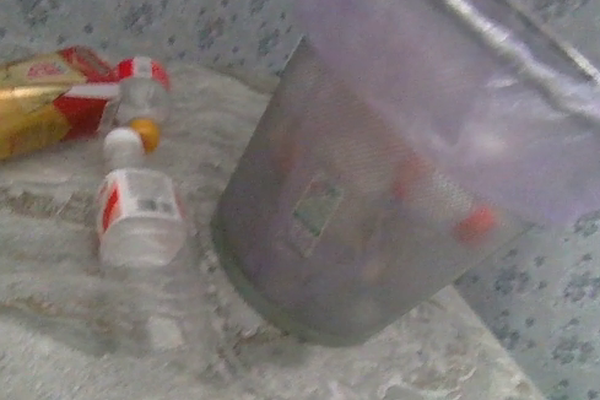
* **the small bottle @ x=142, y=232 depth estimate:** 14 inches
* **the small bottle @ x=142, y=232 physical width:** 2 inches
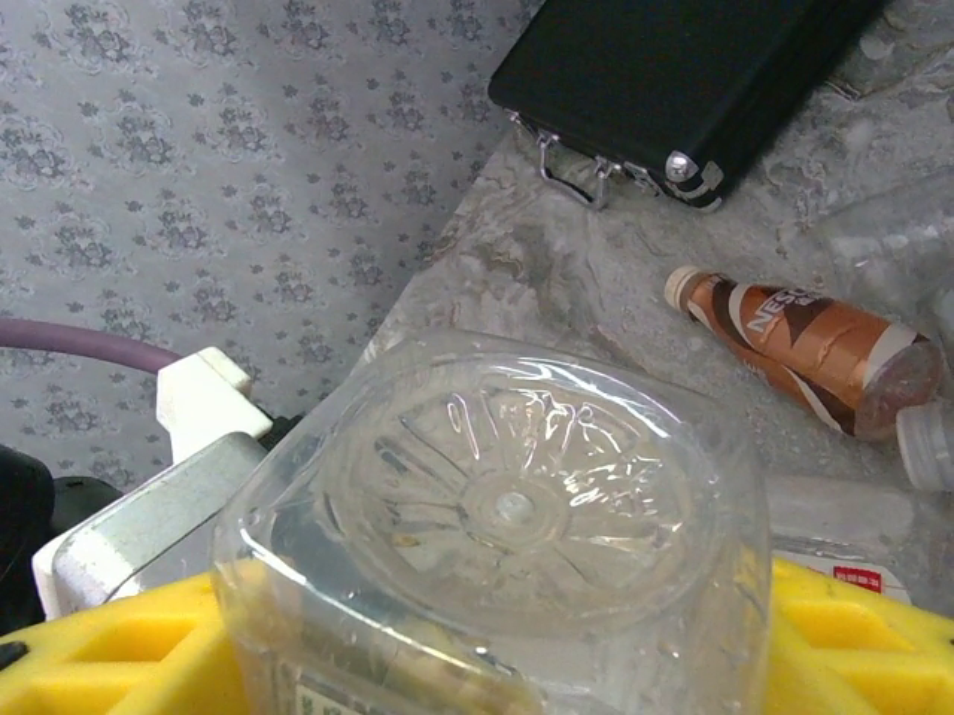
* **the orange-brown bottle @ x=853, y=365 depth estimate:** 11 inches
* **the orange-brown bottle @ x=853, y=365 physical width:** 2 inches
